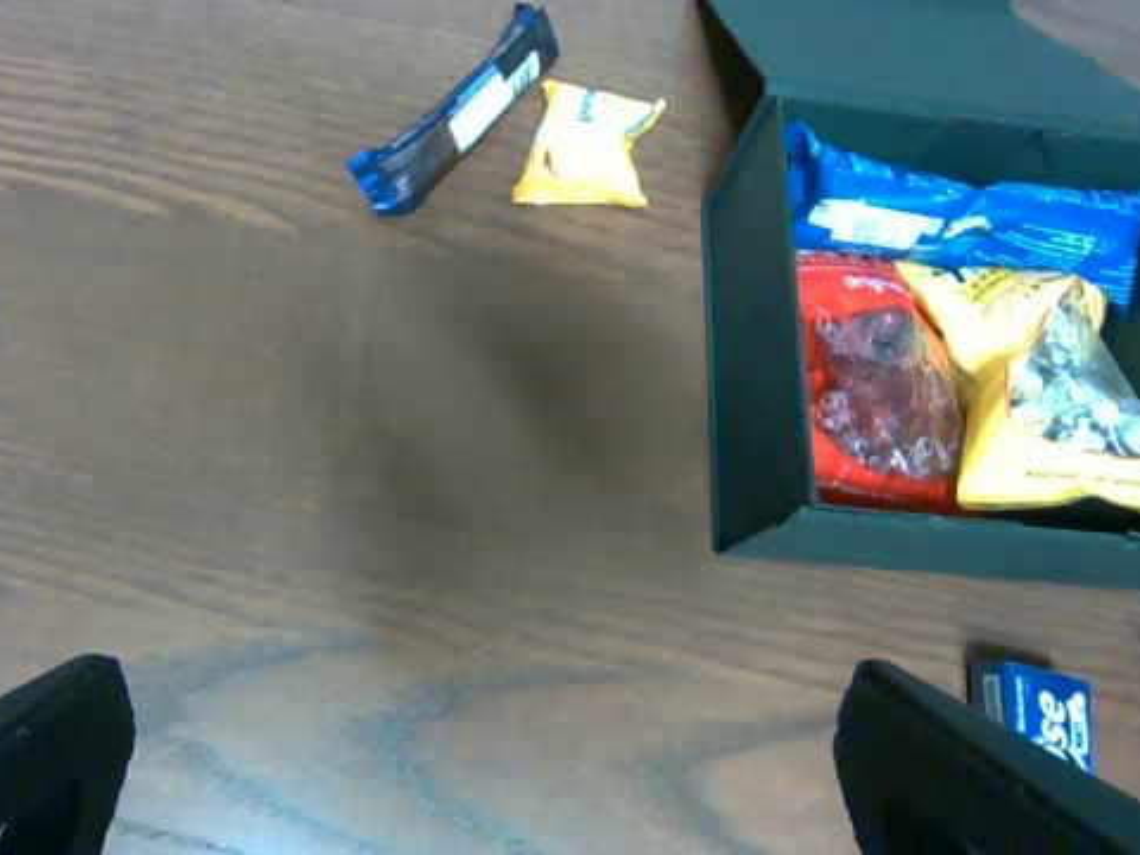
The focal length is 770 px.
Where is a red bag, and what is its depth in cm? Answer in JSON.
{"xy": [887, 419], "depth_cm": 31.3}
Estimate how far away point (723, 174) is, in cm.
36.7
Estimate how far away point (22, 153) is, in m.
0.370
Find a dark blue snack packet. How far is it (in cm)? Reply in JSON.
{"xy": [395, 169], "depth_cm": 35.4}
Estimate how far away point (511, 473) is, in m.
0.335
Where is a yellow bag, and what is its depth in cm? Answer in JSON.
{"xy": [580, 169], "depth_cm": 36.4}
